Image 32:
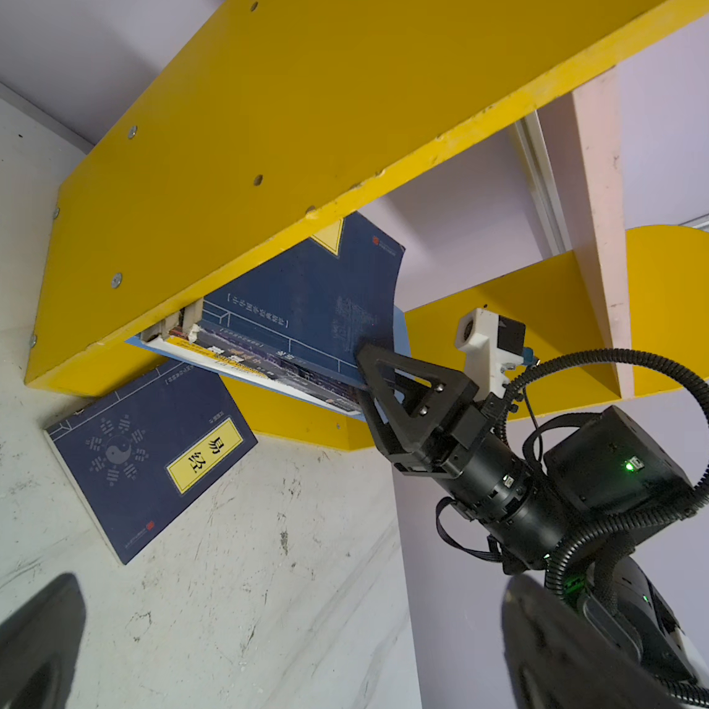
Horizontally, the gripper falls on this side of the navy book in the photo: right
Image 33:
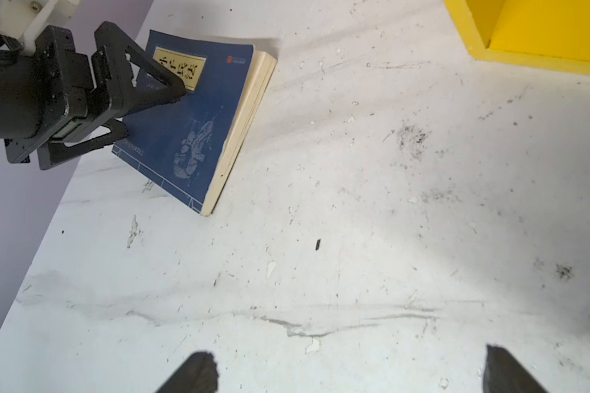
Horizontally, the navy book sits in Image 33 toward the left.
